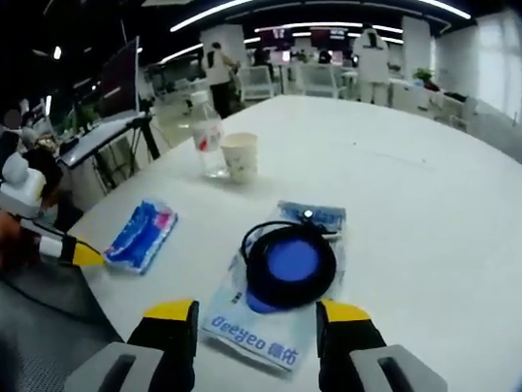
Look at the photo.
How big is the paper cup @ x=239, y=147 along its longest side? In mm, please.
94 mm
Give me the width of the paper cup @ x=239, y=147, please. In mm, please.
55 mm
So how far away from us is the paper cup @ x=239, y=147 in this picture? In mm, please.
335 mm
